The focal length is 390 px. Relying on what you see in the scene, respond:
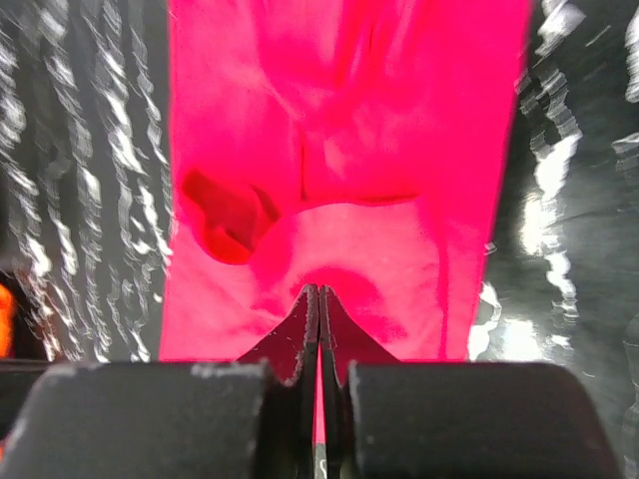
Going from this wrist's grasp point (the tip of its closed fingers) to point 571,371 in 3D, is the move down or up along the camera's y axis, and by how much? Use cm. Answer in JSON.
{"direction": "down", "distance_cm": 5.4}

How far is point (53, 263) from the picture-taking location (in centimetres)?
40.9

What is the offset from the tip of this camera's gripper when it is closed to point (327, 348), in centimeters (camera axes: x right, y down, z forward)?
(0.3, 0.4, -6.2)

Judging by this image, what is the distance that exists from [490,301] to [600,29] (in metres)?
0.15

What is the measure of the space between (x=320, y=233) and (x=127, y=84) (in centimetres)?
21.6

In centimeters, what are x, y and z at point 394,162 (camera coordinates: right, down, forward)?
(4.2, -4.8, 23.0)

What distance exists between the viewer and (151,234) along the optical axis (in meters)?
0.34

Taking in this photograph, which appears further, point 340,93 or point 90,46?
point 90,46

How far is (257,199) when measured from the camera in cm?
26.7

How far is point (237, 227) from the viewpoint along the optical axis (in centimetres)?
25.8

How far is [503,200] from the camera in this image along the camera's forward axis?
21.9cm

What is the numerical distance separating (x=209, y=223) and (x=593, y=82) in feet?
0.74

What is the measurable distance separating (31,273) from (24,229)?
51 mm

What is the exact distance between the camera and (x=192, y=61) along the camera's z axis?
0.28 metres

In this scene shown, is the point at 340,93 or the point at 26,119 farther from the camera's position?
the point at 26,119

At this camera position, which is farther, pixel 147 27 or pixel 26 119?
pixel 26 119

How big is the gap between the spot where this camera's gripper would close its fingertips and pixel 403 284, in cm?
9.6

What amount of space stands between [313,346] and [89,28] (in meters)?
0.36

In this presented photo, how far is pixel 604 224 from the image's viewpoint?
0.20 m

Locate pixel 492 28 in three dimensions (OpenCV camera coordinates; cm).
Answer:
(8.7, -11.1, 19.9)

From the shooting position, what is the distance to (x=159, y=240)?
337mm

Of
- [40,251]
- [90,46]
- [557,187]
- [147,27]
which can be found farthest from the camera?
[40,251]

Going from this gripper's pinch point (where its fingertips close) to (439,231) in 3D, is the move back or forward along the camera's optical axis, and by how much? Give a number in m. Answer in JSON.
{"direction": "forward", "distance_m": 0.075}

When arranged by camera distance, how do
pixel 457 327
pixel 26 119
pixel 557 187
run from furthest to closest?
pixel 26 119 → pixel 457 327 → pixel 557 187

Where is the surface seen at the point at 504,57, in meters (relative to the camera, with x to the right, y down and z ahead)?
(0.094, -0.097, 0.201)

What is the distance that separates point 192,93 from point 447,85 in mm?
178

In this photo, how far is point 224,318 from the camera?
300 mm
